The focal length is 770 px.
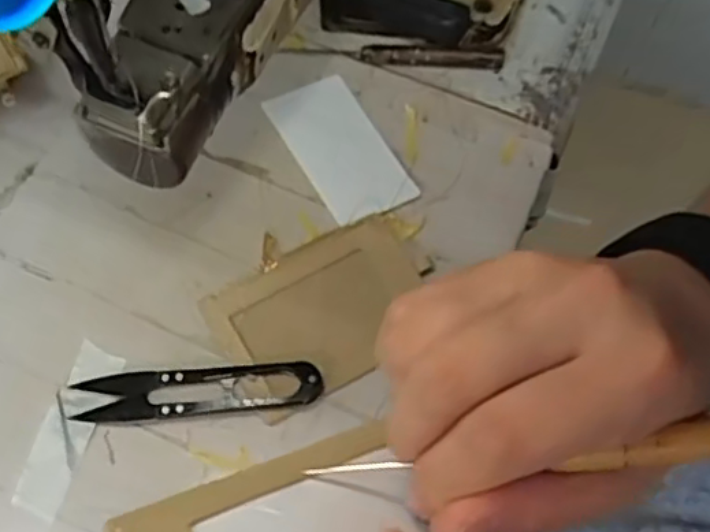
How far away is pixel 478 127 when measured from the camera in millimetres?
469

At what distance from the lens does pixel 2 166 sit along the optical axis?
420 millimetres

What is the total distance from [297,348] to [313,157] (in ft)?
0.376

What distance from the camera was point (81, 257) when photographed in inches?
15.84

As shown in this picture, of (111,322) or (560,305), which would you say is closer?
(560,305)

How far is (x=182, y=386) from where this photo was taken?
371mm

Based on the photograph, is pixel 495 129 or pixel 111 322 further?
pixel 495 129

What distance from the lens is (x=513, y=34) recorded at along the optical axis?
50.3 cm

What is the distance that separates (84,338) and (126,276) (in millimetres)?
40

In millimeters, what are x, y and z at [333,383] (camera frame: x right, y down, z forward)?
(-12, 60, 384)

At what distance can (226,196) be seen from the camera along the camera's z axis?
0.429 metres

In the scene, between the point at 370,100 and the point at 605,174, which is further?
the point at 605,174

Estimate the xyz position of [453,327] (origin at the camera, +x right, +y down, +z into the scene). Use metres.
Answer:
(0.025, 0.017, 0.204)

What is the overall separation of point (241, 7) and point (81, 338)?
186 millimetres

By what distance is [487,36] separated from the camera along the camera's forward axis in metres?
0.491

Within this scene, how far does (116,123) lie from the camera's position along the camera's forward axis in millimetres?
276

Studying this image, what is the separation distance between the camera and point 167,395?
0.368 meters

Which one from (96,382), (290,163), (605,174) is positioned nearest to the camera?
(96,382)

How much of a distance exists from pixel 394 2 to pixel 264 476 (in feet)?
1.101

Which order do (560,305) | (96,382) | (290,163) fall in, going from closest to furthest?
(560,305), (96,382), (290,163)

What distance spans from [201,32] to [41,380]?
191 mm

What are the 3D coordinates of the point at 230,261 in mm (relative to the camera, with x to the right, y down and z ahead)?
(-68, -1, 413)

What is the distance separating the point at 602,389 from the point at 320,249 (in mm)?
237
